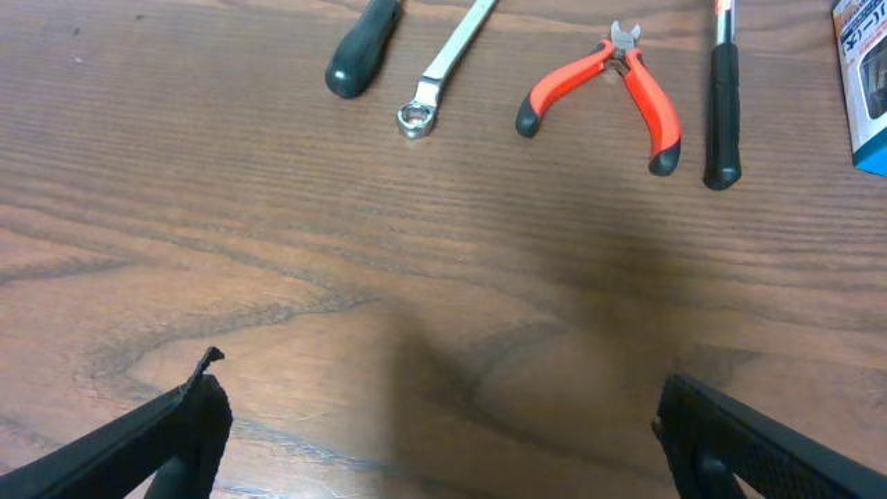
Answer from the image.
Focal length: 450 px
Cropping steadily from the right border, which object starts losing pixels first: the wrench located at 417,115 or the red-handled pliers located at 617,50?
a. the red-handled pliers
b. the wrench
Answer: a.
If the wrench located at 417,115 were shoved sideways into the red-handled pliers located at 617,50, which side of the wrench located at 417,115 would take the hit, left or right, as the camera sees it?
a. left
b. right
Answer: b.
